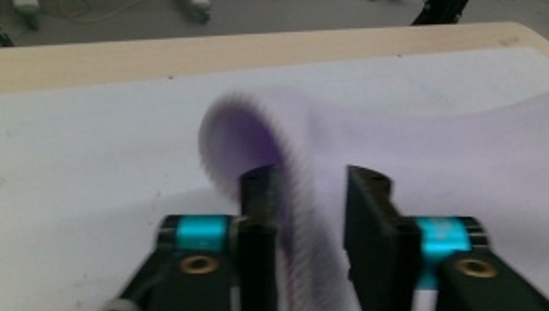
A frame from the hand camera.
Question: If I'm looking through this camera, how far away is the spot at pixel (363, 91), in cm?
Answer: about 30.9 cm

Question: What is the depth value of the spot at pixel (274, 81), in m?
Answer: about 0.292 m

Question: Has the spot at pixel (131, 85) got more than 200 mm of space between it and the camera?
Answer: yes

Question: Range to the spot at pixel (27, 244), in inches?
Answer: about 6.7 in

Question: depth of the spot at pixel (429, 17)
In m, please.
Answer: about 1.239 m

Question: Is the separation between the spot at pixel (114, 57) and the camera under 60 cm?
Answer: yes

